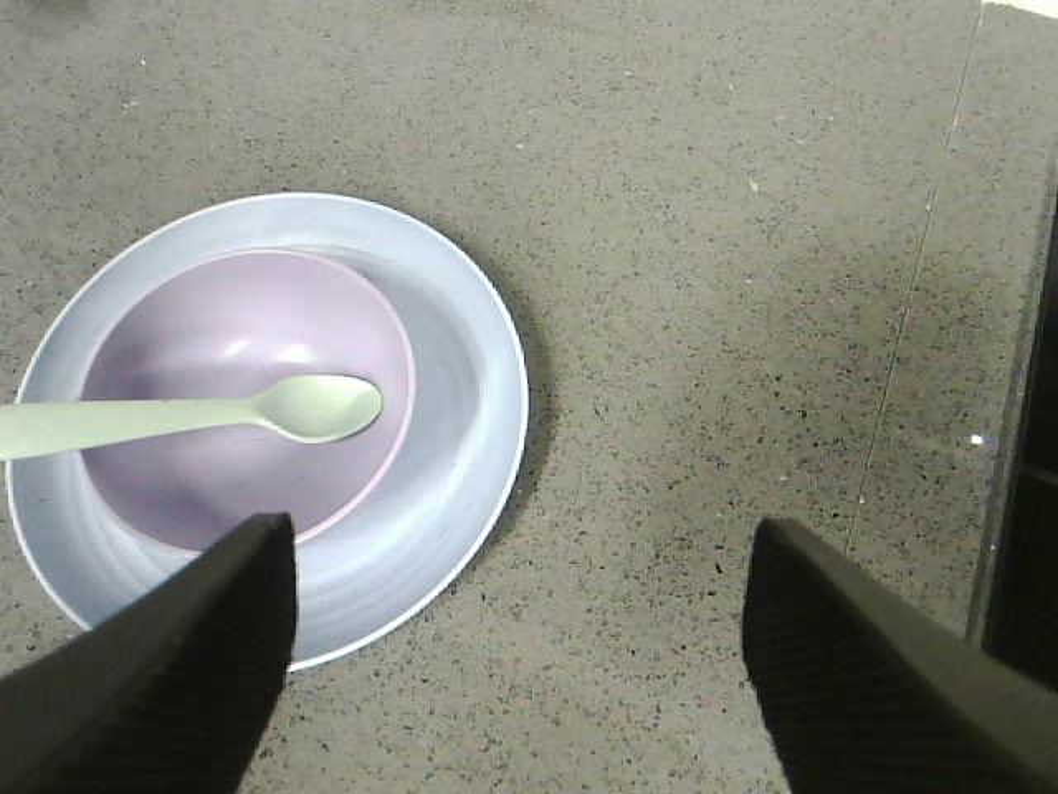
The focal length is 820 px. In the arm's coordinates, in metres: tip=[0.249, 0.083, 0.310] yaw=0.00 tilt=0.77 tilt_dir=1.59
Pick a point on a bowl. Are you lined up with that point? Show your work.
Bowl: at (243, 321)
Going straight down, the gripper lands at: (526, 668)
Gap right in the image ≈ -0.130 m
Gap up in the image ≈ 0.146 m
Image right, in the arm's axes = (cos(yaw), sin(yaw)) = (cos(0.00), sin(0.00)) = (1.000, 0.000)
Image up, in the arm's axes = (-sin(yaw), cos(yaw)) = (0.000, 1.000)
Move = gap right × image right + gap up × image up = -0.130 × (1.000, 0.000) + 0.146 × (0.000, 1.000) = (-0.130, 0.146) m
Goal = tip + move = (0.249, 0.083) + (-0.130, 0.146) = (0.119, 0.229) m
Length of the move = √((-0.130)² + 0.146²) = 0.195 m
Lined up (within 0.02 m)? 0.195 ≥ 0.02, so no
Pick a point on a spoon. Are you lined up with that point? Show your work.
Spoon: at (314, 409)
Going straight down, the gripper lands at: (526, 668)
Gap right in the image ≈ -0.094 m
Gap up in the image ≈ 0.105 m
Image right, in the arm's axes = (cos(yaw), sin(yaw)) = (cos(0.00), sin(0.00)) = (1.000, 0.000)
Image up, in the arm's axes = (-sin(yaw), cos(yaw)) = (0.000, 1.000)
Move = gap right × image right + gap up × image up = -0.094 × (1.000, 0.000) + 0.105 × (0.000, 1.000) = (-0.094, 0.105) m
Goal = tip + move = (0.249, 0.083) + (-0.094, 0.105) = (0.155, 0.188) m
Length of the move = √((-0.094)² + 0.105²) = 0.141 m
Lined up (within 0.02 m)? 0.141 ≥ 0.02, so no
